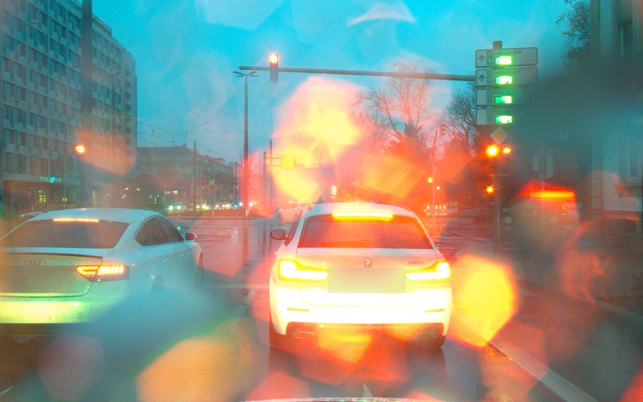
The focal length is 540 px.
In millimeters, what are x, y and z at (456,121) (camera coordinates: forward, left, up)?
(16669, -4002, 2239)

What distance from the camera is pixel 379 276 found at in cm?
482

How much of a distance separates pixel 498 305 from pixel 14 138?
77.3 metres

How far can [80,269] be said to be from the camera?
5.01 metres

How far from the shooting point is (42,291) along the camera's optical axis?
4955 millimetres

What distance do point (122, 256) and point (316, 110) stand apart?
64367 millimetres

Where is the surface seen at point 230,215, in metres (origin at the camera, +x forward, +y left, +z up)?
(44.50, 7.90, -1.39)

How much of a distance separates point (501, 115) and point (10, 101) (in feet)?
227

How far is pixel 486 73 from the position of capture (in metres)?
16.3

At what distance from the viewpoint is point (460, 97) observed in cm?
1653

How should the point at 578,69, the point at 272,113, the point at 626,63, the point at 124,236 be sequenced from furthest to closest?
the point at 272,113
the point at 626,63
the point at 578,69
the point at 124,236

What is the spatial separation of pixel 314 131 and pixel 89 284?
6471 cm

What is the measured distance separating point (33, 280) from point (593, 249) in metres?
15.0

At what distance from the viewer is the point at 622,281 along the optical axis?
9.47m

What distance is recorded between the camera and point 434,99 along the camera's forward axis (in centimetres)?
1673

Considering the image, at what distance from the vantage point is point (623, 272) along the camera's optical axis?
10.8 m

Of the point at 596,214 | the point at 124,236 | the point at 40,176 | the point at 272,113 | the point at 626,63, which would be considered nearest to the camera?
the point at 124,236

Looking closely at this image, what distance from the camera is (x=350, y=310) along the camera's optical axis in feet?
15.7

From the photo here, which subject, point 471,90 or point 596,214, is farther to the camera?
point 596,214

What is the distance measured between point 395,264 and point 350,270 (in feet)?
1.35

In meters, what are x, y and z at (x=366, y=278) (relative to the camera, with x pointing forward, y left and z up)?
(4.85, -0.36, -0.69)

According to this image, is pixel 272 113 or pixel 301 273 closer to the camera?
pixel 301 273
